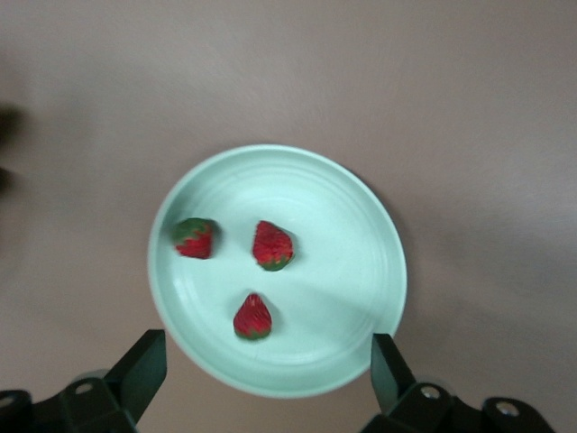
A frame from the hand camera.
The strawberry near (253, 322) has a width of 30 millimeters.
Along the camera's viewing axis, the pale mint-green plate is 274 millimeters out.
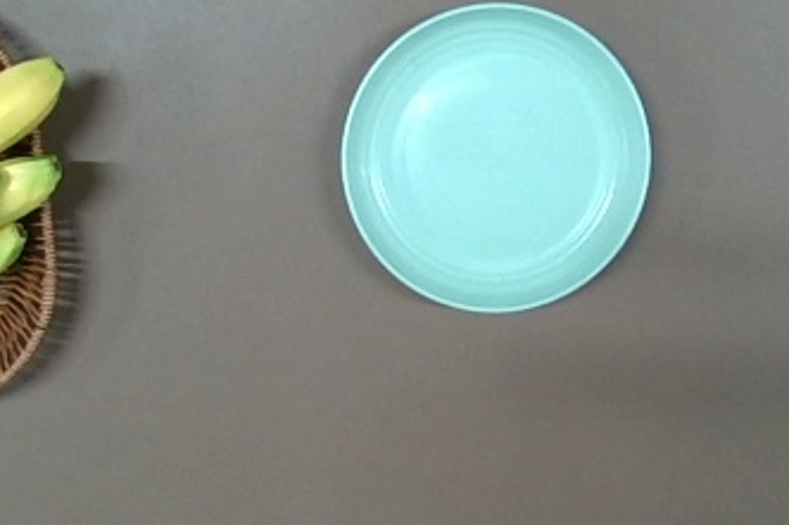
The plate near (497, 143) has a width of 197 millimeters.
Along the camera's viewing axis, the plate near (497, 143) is 610 millimeters out.
